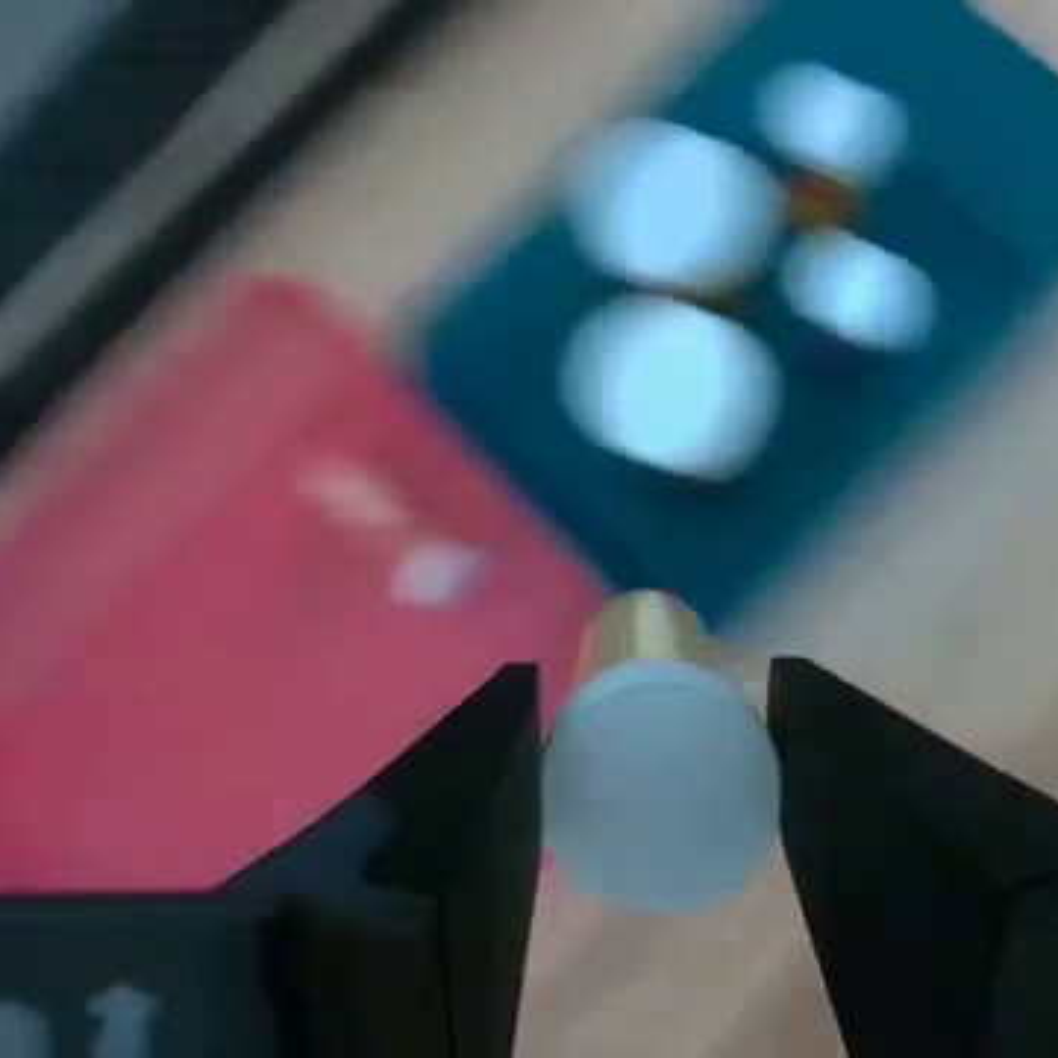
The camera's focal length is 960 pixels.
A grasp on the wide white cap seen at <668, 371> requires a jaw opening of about 4 centimetres.
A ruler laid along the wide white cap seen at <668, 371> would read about 7 centimetres.
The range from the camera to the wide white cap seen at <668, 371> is 26 centimetres.
